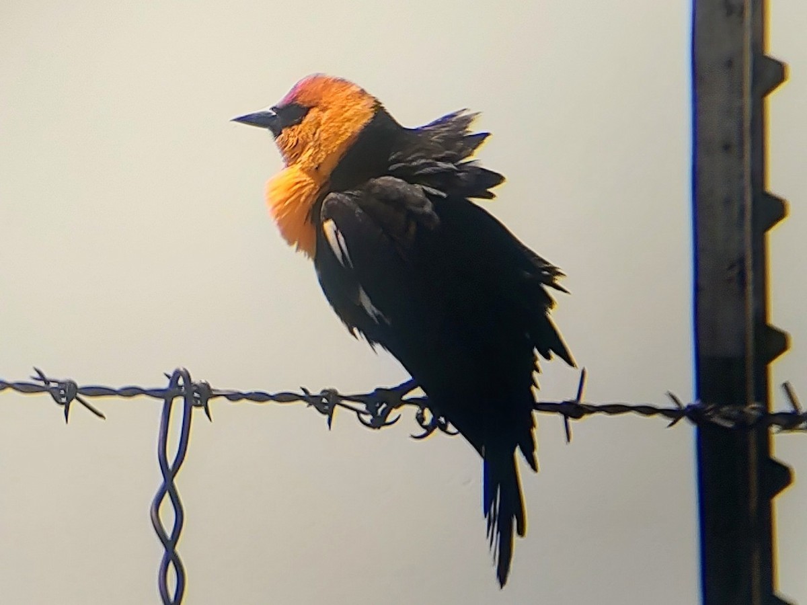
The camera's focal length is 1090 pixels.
- the bird near <422, 267> z-depth: 44 centimetres
